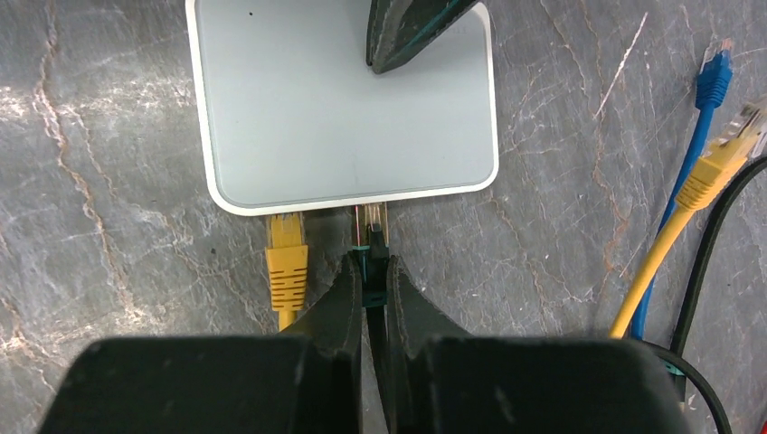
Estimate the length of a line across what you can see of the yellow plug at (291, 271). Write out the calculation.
Physical span: about 1.2 cm
Edges: (269, 271), (307, 271)
Span in pixels = 307 - 269 = 38 px
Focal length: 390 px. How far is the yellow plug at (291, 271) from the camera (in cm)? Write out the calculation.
Distance = focal length * physical span / span in pixels = 390 * 1.2 / 38 = 12.3 cm
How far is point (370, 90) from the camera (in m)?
0.131
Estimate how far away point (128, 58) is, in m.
0.121
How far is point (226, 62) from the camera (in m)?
0.117
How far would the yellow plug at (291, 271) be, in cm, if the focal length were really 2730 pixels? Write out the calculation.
Distance = focal length * physical span / span in pixels = 2730 * 1.2 / 38 = 86.2 cm
